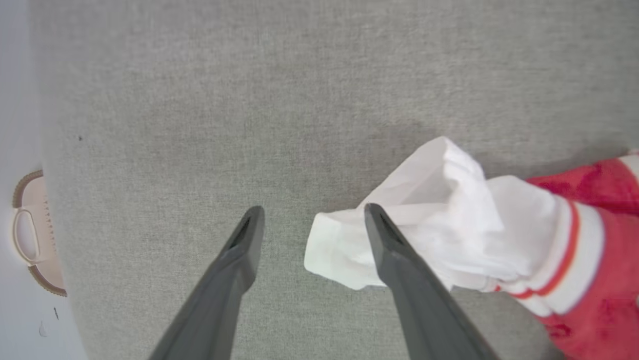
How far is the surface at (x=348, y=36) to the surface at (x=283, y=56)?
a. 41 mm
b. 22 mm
a
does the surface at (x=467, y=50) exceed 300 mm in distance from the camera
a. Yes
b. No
b
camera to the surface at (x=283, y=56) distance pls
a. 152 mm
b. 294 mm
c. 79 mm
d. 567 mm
a
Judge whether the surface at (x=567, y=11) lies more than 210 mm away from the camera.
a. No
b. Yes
a
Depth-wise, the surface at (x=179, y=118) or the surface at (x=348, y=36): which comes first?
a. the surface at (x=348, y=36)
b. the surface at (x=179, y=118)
a
